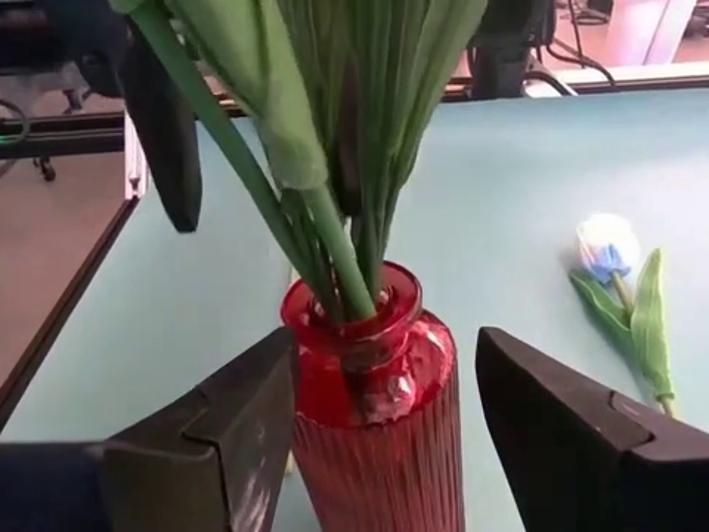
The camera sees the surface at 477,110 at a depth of 54.9 cm.
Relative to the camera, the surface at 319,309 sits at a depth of 11.4 cm.
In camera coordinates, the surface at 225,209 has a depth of 41.1 cm.
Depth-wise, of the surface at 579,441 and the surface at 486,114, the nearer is the surface at 579,441.
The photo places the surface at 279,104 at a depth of 6.9 cm.
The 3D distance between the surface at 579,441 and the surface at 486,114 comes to 52.6 cm.
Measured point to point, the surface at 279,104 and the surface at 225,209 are 35.8 cm apart.
